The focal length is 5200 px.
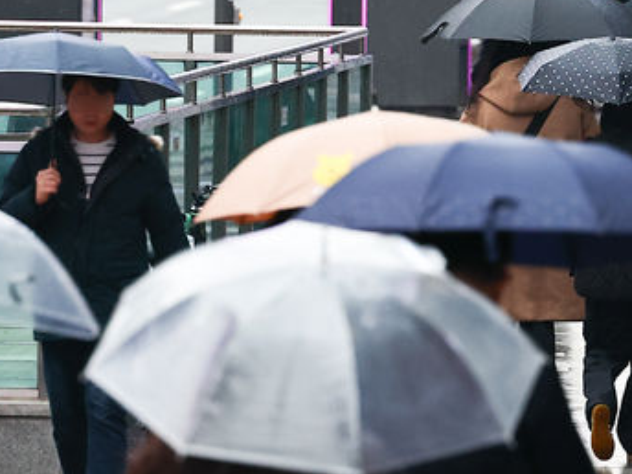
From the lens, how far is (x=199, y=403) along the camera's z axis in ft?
26.4

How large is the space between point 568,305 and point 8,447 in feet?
7.38

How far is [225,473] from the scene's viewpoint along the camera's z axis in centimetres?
829

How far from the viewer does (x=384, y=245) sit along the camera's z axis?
341 inches

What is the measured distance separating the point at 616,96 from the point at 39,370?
2702mm

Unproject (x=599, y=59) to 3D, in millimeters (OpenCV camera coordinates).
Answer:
(1059, -662, 19404)

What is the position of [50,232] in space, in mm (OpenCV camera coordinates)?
(-873, -15, 17098)

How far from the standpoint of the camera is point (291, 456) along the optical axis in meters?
7.95

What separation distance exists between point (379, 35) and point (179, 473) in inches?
1670

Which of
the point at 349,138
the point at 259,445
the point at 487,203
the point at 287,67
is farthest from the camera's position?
the point at 287,67

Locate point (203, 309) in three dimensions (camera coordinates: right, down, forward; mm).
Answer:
(-179, 115, 8243)

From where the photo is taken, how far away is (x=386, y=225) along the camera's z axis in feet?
31.5

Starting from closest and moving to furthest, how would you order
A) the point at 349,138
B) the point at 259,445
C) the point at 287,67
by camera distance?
the point at 259,445 < the point at 349,138 < the point at 287,67

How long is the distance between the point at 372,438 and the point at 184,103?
15.3 metres

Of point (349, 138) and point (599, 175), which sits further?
point (349, 138)

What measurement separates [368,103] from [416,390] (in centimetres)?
2573

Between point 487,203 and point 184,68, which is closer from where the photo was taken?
point 487,203

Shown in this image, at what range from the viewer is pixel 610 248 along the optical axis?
10.3m

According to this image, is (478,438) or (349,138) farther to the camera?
(349,138)

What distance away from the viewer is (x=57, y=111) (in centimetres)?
1982

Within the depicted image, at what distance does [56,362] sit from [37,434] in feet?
9.47

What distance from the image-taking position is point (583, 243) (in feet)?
34.3

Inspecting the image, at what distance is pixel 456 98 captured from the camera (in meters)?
51.6
